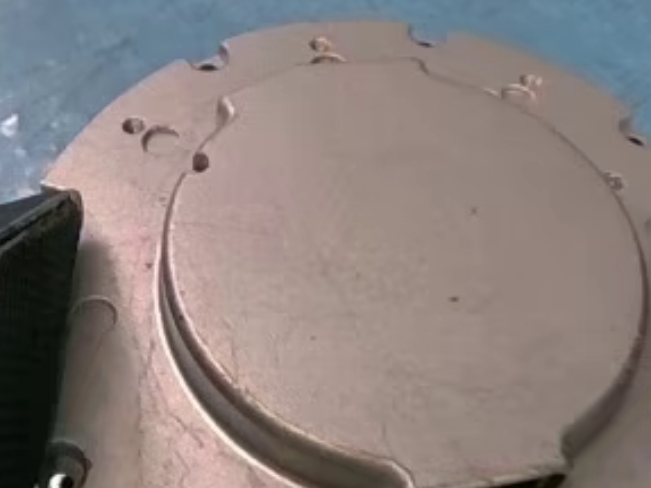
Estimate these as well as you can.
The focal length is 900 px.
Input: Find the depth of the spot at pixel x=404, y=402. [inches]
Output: 3.3
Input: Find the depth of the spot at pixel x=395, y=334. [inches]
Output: 3.4
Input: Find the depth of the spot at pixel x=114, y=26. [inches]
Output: 7.8
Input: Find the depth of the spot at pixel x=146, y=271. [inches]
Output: 3.8
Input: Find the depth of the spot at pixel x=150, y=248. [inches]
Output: 3.9
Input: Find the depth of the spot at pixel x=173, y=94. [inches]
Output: 4.4
